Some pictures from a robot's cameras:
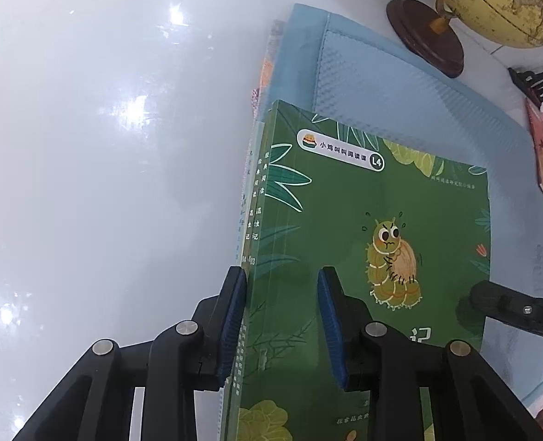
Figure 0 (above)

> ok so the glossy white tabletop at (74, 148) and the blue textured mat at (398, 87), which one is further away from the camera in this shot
blue textured mat
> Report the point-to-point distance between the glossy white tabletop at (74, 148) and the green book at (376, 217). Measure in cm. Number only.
19.9
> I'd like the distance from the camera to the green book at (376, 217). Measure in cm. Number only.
13.9
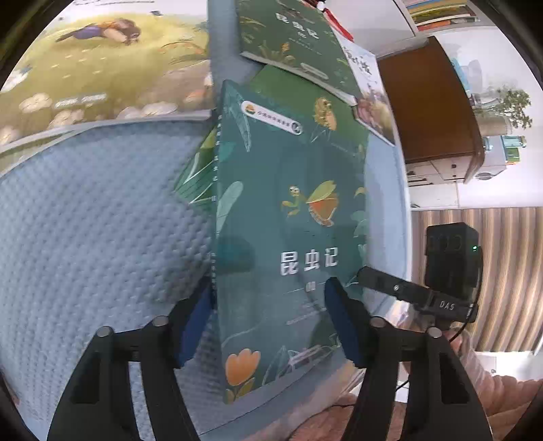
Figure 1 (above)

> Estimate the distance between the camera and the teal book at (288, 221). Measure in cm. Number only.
15.1
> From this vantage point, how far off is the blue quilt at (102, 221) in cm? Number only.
8.1
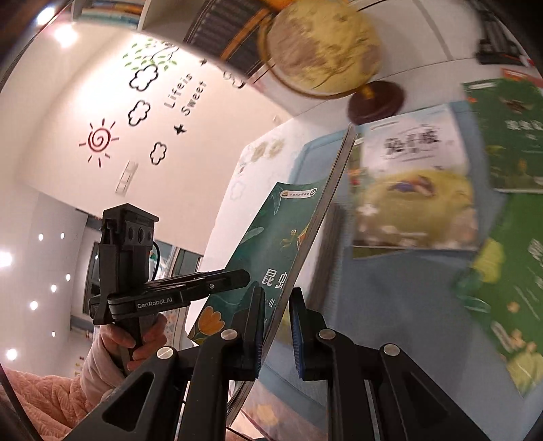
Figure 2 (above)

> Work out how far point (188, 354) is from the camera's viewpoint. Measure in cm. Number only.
7.4
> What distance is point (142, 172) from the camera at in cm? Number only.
124.4
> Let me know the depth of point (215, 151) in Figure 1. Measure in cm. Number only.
11.6
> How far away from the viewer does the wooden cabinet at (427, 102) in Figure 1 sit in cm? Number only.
36.4
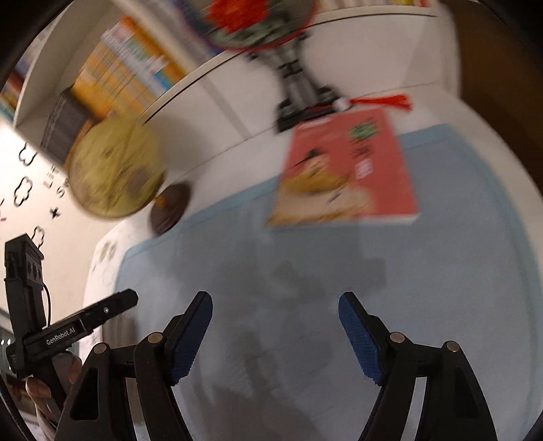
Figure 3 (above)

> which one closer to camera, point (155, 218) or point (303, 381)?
point (303, 381)
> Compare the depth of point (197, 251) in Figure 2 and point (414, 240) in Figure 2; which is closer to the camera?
point (414, 240) in Figure 2
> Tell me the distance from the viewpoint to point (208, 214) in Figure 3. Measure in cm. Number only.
34.1
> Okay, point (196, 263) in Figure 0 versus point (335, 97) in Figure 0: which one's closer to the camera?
point (196, 263) in Figure 0
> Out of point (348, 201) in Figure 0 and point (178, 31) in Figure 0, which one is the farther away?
point (178, 31) in Figure 0
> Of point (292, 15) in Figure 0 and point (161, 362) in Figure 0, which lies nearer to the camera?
point (161, 362) in Figure 0
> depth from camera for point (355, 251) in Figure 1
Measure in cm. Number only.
21.8
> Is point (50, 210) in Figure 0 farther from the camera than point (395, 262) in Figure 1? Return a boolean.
false
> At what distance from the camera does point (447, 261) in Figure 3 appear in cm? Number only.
15.0
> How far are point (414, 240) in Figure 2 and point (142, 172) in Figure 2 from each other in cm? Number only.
158.2
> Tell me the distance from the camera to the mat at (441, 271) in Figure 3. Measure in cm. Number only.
15.1
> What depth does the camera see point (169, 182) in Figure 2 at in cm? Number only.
135.1
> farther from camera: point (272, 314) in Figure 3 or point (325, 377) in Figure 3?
point (272, 314) in Figure 3
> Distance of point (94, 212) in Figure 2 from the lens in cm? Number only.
105.2
